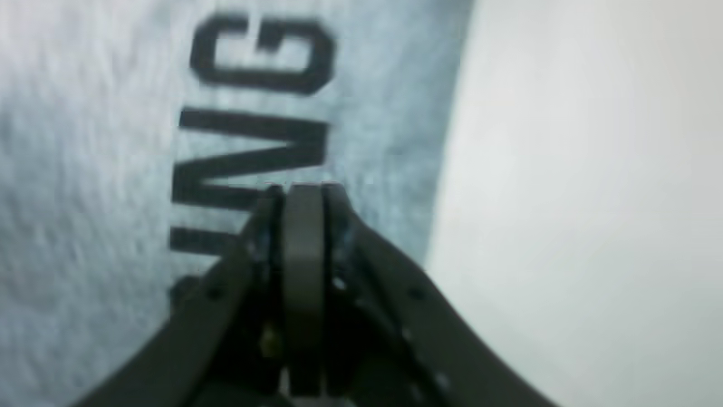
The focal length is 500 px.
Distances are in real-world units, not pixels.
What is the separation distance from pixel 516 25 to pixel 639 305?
87 mm

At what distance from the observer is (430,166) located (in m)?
0.143

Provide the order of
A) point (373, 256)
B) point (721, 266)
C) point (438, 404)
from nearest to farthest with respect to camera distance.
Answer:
1. point (438, 404)
2. point (373, 256)
3. point (721, 266)

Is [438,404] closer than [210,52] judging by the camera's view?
Yes

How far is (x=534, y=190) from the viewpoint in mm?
146

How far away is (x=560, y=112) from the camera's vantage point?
14.6 centimetres

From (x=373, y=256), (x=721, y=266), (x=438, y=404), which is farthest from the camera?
(x=721, y=266)

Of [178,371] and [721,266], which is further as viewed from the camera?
[721,266]

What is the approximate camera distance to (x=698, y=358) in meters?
0.140

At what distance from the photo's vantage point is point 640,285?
142 millimetres

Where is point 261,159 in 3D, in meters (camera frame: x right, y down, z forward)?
(-0.029, -0.013, 0.146)

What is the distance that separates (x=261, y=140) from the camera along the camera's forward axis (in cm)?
14.6

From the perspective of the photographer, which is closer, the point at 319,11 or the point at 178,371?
the point at 178,371

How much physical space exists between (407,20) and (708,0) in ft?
0.268

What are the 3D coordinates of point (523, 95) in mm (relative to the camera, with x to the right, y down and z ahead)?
(46, -30, 147)

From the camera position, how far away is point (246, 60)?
0.146 metres

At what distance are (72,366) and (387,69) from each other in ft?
0.432

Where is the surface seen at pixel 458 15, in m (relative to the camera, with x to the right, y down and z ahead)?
(0.027, -0.051, 0.143)

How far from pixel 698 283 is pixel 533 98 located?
70 millimetres

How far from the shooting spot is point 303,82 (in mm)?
145

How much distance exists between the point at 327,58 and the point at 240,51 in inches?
1.00

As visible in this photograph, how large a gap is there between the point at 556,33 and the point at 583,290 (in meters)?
0.073

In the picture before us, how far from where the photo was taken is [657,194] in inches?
5.62
